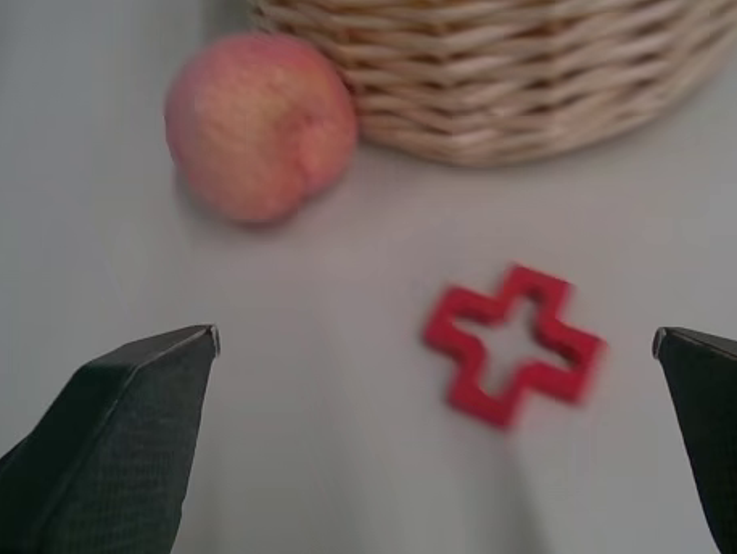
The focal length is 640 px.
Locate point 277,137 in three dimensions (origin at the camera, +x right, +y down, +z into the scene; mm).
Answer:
(-29, -45, 207)

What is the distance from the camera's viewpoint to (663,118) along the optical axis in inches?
9.20

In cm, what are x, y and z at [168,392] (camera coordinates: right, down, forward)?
(-2.6, 1.5, 8.2)

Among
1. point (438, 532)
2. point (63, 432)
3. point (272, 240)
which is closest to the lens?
point (63, 432)

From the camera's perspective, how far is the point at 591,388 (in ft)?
0.590

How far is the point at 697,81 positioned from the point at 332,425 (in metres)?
0.177

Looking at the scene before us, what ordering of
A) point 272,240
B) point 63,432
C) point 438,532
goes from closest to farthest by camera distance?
point 63,432 < point 438,532 < point 272,240

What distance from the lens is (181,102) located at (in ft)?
0.664

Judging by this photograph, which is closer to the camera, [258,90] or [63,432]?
[63,432]

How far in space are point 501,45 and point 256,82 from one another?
0.077 meters

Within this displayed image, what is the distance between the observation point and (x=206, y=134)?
0.201 metres

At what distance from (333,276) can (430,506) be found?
0.272 ft

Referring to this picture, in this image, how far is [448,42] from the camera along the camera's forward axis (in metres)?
0.193

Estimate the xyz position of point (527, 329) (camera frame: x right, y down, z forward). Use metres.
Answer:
(0.049, 0.016, 0.194)

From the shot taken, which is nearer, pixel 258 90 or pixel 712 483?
pixel 712 483

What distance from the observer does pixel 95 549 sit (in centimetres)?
6.3

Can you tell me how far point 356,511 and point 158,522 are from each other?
0.319ft

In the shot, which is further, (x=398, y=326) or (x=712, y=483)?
(x=398, y=326)

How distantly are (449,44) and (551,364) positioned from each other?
102 mm

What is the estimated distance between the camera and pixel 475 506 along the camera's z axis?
0.165 metres

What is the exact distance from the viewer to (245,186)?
0.211 metres

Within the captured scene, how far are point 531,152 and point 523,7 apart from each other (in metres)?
0.056

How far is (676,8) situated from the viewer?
0.633 ft
